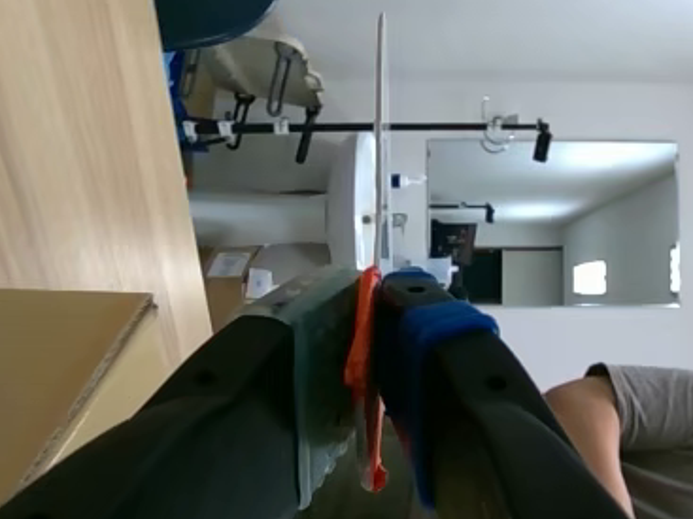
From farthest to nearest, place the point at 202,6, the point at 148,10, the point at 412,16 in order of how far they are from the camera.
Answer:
1. the point at 412,16
2. the point at 202,6
3. the point at 148,10

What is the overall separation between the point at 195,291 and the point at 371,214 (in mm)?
1775

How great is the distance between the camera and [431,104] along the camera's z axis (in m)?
2.51

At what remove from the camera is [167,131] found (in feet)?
1.70

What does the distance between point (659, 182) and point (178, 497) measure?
2.66m

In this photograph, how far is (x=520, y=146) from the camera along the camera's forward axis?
2506 mm

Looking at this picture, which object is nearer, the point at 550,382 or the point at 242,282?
the point at 242,282

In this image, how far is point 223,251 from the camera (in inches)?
90.41

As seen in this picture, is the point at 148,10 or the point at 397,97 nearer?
the point at 148,10

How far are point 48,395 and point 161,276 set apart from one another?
35.3cm

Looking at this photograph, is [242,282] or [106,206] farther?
[242,282]

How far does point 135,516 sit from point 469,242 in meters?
2.62

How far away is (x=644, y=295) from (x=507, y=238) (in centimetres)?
53.3

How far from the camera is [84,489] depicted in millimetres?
68

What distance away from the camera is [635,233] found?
2.56 m

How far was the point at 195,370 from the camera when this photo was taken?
0.288 feet

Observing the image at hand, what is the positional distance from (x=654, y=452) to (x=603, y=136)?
1727mm

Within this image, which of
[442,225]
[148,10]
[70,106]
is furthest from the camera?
[442,225]

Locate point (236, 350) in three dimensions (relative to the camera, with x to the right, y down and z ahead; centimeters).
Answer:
(-1.3, 1.1, 9.0)

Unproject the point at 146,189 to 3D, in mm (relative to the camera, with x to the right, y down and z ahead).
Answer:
(-124, -44, 483)

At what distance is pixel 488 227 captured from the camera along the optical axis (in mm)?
2659

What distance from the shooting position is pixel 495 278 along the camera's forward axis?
2633mm

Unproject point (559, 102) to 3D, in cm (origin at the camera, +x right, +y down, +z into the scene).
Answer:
(72.0, -53.1, 243.9)
